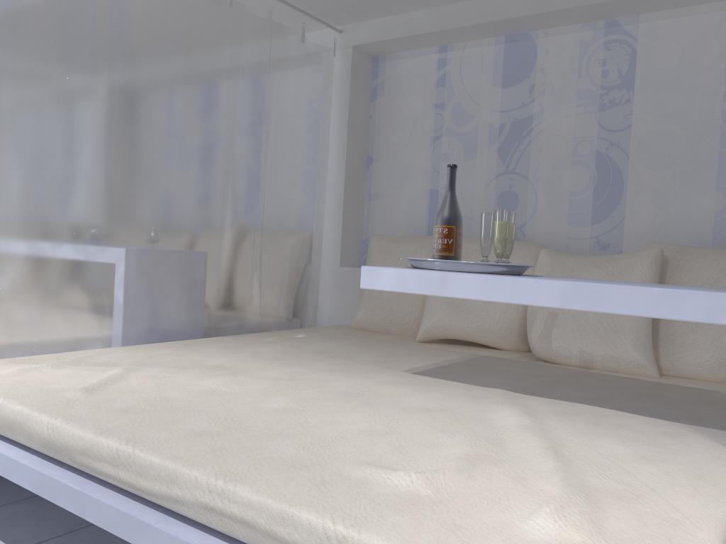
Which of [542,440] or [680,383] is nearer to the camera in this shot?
[542,440]

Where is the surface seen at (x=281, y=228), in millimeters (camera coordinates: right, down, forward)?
(-404, -217, 3133)

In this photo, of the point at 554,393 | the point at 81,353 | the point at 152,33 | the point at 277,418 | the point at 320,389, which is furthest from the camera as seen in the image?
the point at 152,33

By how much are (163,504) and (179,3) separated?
211cm

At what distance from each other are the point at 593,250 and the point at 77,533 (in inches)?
89.5

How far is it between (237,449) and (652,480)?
2.52 ft

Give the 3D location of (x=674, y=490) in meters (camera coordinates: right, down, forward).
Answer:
(0.54, 0.38, 1.09)

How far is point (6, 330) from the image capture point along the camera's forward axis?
208 centimetres

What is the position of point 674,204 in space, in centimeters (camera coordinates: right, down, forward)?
(131, -28, 263)

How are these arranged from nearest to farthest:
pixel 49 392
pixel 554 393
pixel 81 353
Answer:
pixel 49 392 < pixel 554 393 < pixel 81 353

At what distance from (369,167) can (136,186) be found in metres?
1.45

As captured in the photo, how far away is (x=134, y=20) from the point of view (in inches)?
92.8

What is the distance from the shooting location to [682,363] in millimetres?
2283

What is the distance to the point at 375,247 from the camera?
3.18 metres

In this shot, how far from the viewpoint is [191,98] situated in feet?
8.60

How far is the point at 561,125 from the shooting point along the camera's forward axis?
2908 millimetres

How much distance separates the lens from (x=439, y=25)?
305 centimetres

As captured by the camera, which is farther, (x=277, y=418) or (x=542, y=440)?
(x=277, y=418)

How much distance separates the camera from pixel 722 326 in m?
2.24

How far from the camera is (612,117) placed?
9.11 ft

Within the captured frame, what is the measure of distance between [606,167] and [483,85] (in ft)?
2.46

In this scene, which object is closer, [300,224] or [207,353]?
[207,353]

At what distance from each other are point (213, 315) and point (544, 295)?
1744mm
